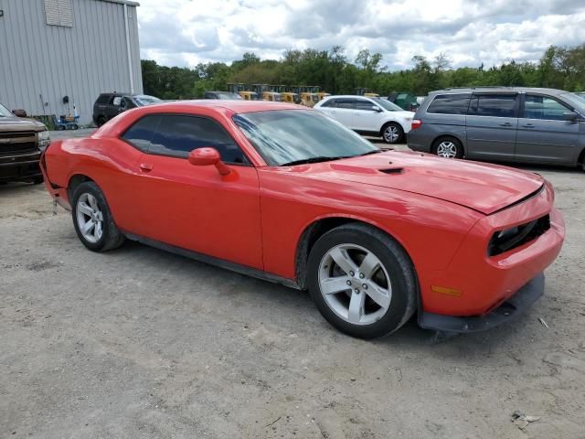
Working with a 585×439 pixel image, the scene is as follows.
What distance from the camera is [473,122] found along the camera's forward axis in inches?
397

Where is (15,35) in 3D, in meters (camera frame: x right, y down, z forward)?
(-10.78, -7.15, 19.08)

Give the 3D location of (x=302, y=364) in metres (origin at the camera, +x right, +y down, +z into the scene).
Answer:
(0.06, 0.85, 2.90)

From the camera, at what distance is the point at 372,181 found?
3094mm

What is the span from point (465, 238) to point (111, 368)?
7.03ft

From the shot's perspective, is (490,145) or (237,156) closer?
(237,156)

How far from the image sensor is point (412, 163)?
3.64 metres

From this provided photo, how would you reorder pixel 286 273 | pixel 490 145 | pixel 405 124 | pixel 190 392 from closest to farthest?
1. pixel 190 392
2. pixel 286 273
3. pixel 490 145
4. pixel 405 124

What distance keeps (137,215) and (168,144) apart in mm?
702

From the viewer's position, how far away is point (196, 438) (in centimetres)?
229

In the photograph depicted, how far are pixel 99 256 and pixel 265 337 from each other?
239 cm

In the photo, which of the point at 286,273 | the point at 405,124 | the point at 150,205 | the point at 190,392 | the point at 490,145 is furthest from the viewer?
the point at 405,124

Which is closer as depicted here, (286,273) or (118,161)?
(286,273)

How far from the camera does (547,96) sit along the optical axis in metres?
9.40

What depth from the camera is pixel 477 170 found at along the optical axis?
11.3ft

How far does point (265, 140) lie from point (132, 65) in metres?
22.5

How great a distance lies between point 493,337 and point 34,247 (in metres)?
4.47

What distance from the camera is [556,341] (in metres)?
3.10

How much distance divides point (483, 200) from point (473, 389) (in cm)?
103

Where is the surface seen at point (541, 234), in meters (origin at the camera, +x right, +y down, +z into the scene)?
(1.59, 0.10, 3.13)

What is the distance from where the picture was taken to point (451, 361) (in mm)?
2906

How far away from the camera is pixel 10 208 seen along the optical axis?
695cm

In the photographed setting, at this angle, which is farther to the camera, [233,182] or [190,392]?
[233,182]
